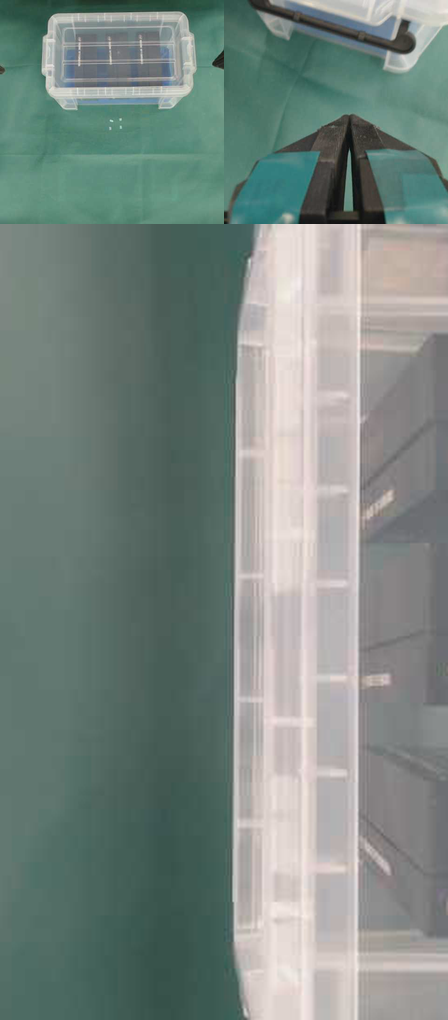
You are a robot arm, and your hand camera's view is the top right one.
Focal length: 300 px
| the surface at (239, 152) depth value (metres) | 0.358 |
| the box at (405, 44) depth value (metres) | 0.266 |
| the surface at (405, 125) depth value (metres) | 0.360 |
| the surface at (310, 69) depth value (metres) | 0.373 |
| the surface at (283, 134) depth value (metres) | 0.360 |
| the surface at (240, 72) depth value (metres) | 0.374 |
